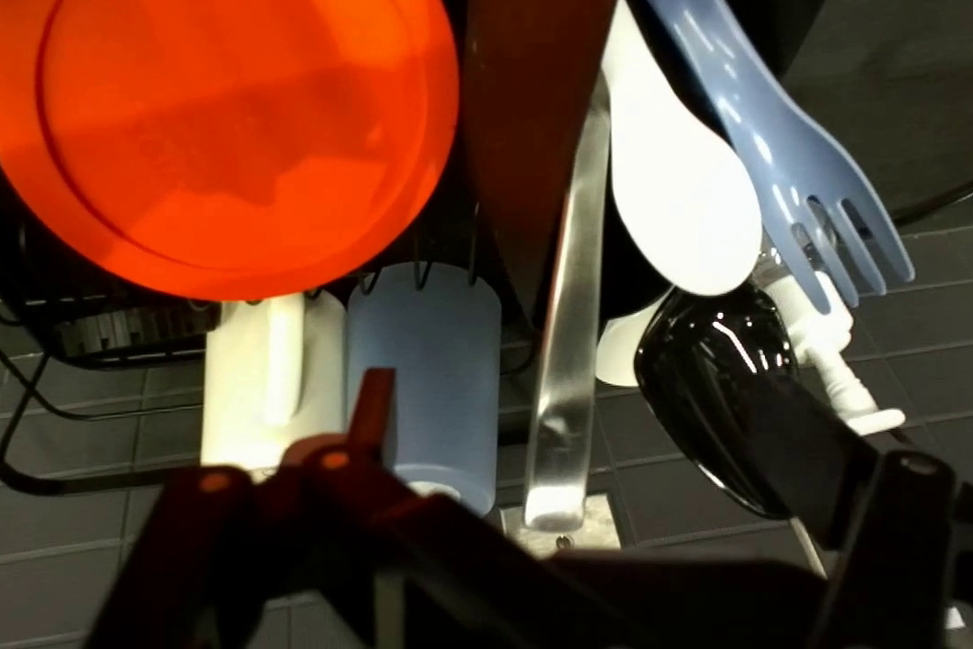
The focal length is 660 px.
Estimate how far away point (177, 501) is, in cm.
10.1
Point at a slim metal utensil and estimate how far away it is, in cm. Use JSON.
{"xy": [555, 462], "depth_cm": 17.0}
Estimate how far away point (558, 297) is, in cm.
17.2
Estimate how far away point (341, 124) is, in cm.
24.5
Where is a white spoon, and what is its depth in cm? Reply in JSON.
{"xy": [683, 187], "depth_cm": 17.0}
